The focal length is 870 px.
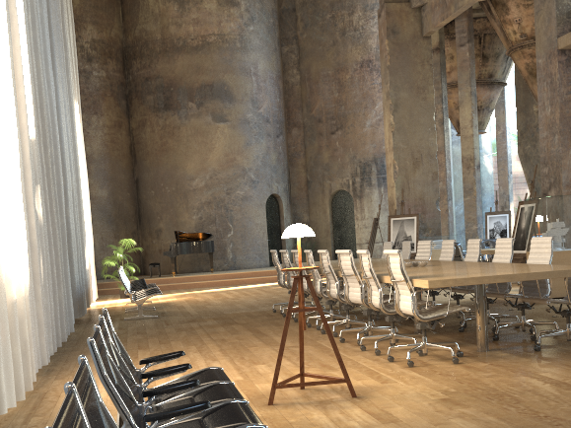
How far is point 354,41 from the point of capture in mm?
27670

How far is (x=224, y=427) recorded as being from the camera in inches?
143

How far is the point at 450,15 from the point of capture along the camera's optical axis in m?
19.2

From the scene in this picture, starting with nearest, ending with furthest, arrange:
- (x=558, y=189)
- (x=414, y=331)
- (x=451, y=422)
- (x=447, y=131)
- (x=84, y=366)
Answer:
(x=84, y=366)
(x=451, y=422)
(x=414, y=331)
(x=558, y=189)
(x=447, y=131)

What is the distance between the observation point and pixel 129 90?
2783 centimetres

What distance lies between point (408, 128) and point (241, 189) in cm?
734

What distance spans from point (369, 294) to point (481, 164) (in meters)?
36.8

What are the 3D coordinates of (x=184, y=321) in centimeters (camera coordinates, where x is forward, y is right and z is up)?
(1357, -159, -169)

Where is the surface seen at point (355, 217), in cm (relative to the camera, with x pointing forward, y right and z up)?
(2761, 222, -13)

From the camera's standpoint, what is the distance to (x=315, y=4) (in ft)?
92.9

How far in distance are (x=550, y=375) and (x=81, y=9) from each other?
22.6 m

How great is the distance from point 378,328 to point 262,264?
1770cm

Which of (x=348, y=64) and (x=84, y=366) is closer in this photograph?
(x=84, y=366)

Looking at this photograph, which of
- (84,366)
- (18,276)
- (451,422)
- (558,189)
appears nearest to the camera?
(84,366)

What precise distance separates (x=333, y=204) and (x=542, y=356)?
20.8m

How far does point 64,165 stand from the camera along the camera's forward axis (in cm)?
1457

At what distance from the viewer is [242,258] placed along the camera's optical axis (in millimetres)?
26587

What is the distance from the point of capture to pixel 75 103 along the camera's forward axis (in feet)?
61.6

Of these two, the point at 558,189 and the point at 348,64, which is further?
the point at 348,64

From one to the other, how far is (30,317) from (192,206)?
19081mm

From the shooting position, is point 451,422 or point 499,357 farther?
point 499,357

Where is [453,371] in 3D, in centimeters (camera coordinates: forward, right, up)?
(705, 138, -129)

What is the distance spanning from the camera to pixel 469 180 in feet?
66.3
